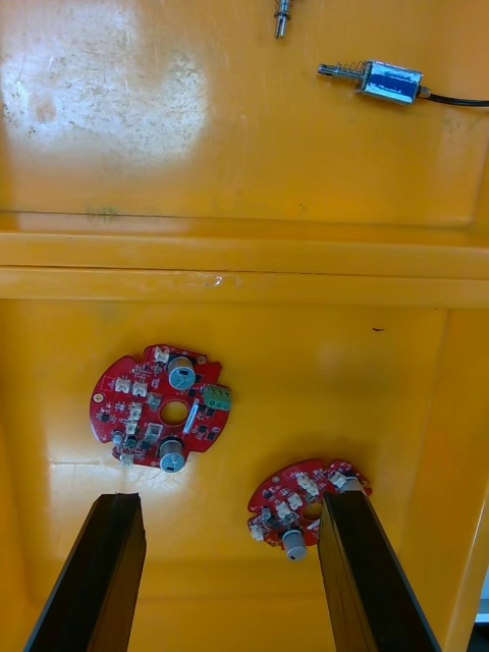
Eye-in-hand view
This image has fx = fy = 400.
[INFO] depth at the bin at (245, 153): 231 mm.
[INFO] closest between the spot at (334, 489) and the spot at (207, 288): The spot at (207, 288).
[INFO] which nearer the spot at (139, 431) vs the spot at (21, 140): The spot at (21, 140).
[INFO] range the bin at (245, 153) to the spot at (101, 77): 87 mm.
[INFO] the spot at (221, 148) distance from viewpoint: 229 mm.
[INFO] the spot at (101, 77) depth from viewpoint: 215 mm.
